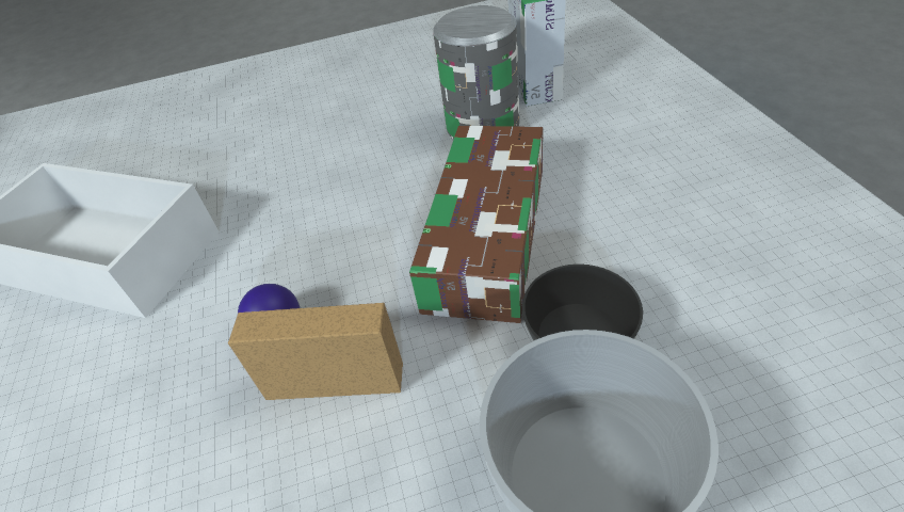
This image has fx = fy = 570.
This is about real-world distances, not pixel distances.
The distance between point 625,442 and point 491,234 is 15.9 centimetres.
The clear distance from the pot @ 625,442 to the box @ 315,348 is 7.2 centimetres.
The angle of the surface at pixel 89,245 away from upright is 90 deg.
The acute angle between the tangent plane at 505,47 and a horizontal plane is 90 deg.
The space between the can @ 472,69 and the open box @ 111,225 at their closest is 23.6 centimetres.
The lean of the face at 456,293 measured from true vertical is 0 deg.
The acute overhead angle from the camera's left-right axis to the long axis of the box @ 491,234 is 79 deg.
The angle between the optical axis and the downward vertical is 45 deg.
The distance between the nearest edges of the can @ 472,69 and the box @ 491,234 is 3.1 centimetres.
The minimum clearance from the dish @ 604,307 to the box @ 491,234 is 0.3 centimetres.
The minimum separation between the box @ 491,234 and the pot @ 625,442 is 6.3 centimetres.
